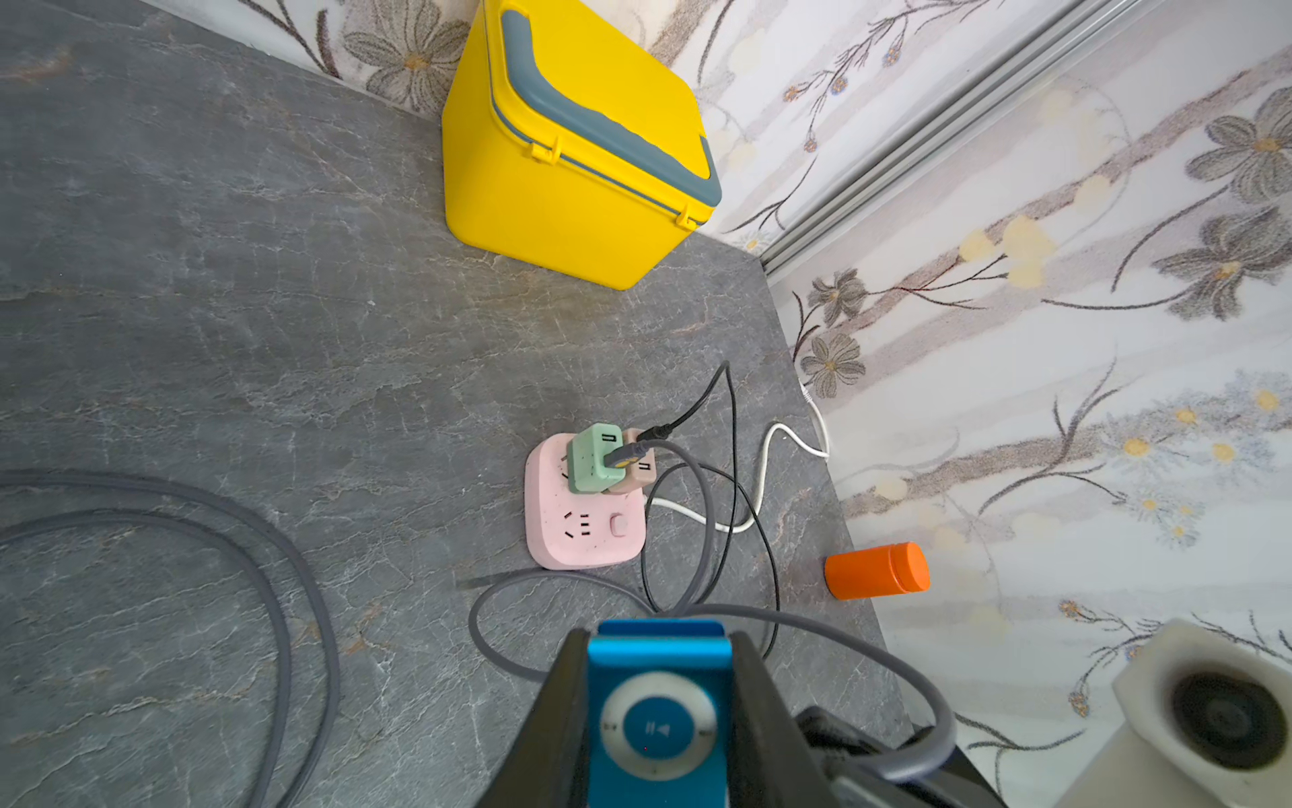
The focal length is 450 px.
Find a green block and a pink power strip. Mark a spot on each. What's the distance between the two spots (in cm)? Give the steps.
Green block: pixel (599, 439), depth ≈ 33.5 cm
Pink power strip: pixel (585, 531), depth ≈ 35.0 cm
Difference across the image ≈ 6.9 cm
Depth difference = 35.0 - 33.5 = 1.5 cm
Total distance = sqrt(difference across the image^2 + depth difference^2) = sqrt(6.9^2 + 1.5^2) = 7.1 cm
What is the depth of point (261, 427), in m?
0.266
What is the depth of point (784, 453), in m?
0.636
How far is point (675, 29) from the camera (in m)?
0.462
